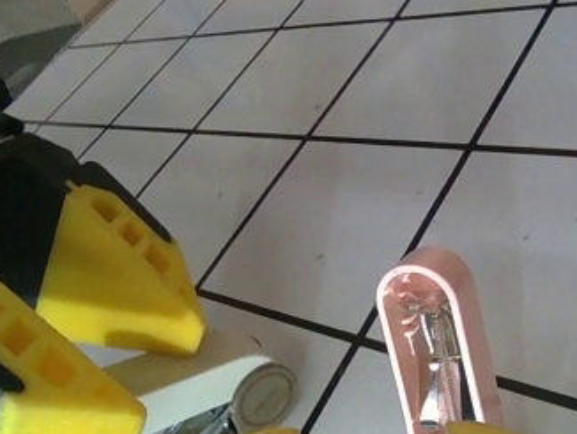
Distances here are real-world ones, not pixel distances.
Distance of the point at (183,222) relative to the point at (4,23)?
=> about 22.1 cm
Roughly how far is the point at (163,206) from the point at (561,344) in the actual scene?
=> about 24.3 cm
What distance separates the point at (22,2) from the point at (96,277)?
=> about 9.4 cm
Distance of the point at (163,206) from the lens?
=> about 39.6 cm
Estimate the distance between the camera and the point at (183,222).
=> about 37.6 cm
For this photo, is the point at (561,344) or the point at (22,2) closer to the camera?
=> the point at (22,2)
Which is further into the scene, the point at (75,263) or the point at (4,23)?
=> the point at (75,263)
